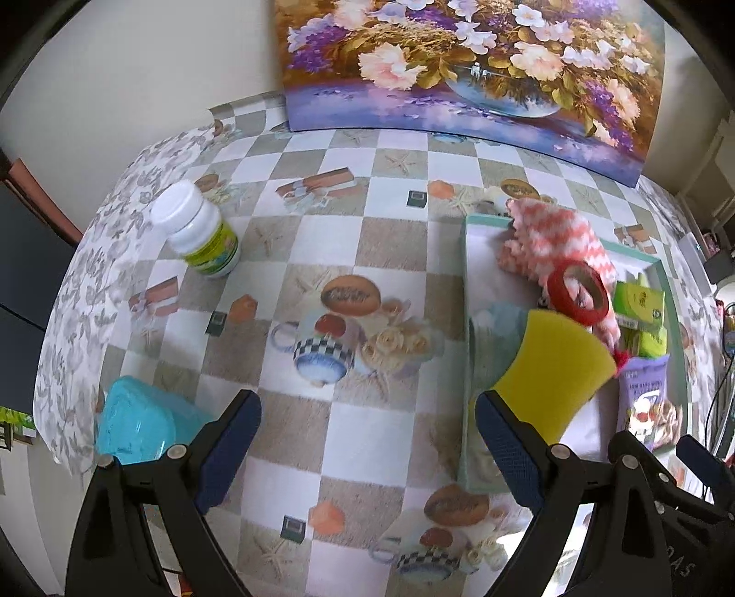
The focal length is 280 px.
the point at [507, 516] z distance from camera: 0.166 meters.
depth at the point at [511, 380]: 0.164 meters.
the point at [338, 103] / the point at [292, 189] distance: 0.156 meters.
